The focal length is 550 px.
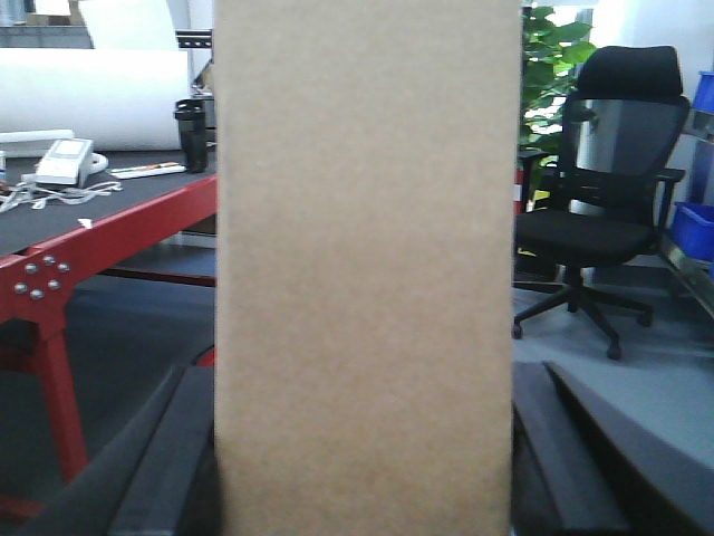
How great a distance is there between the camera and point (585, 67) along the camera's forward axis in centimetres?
251.1

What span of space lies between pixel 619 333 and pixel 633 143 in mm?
860

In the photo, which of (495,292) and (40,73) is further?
(40,73)

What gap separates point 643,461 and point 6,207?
142.7 cm

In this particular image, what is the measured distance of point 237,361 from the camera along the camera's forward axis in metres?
0.085

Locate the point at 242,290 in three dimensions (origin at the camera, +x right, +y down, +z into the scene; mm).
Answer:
(-18, 7, 85)

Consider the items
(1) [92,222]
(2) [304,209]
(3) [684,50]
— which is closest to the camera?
(2) [304,209]

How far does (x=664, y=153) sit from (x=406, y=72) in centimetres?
255.7

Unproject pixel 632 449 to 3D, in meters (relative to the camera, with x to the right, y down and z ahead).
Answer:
(0.037, 0.027, 0.075)

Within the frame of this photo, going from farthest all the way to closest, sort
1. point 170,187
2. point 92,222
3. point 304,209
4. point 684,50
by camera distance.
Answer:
point 684,50 > point 170,187 > point 92,222 > point 304,209

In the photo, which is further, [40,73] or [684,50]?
[684,50]

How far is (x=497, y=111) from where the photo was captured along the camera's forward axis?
0.085m

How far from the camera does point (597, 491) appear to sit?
2.93 inches

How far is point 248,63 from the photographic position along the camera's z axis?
3.33 inches

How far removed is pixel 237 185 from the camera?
8.4 centimetres

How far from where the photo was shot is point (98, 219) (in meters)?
1.196

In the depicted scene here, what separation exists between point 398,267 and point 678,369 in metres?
2.398

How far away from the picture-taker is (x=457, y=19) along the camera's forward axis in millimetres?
86

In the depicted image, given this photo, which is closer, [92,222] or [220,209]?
[220,209]

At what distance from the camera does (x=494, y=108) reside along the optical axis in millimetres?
85

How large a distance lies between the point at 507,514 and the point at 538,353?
2.248m

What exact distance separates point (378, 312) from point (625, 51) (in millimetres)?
2688

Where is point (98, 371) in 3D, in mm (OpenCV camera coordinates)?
(-954, 453, 2029)
